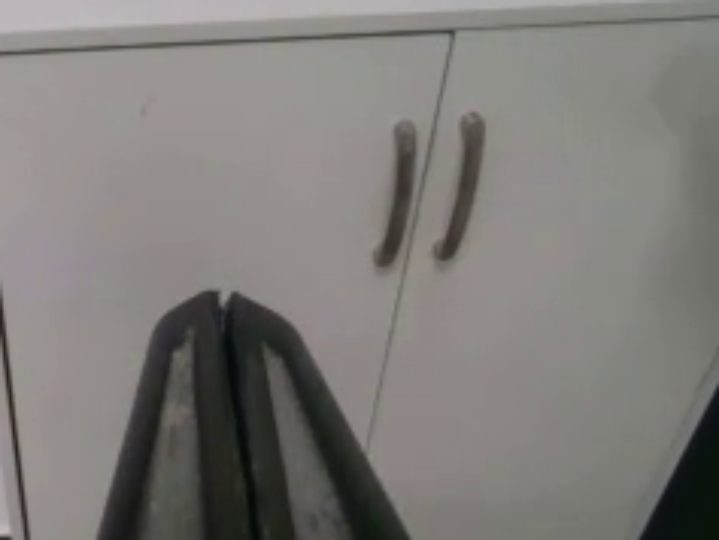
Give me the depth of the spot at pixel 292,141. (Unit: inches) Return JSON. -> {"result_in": 19.3}
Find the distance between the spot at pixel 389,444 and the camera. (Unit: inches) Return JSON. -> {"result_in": 25.4}
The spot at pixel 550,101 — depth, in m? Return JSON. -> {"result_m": 0.530}
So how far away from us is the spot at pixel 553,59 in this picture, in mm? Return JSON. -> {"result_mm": 516}
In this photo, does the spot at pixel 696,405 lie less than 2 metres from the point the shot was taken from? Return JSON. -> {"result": true}
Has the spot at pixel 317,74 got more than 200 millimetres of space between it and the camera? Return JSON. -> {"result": true}
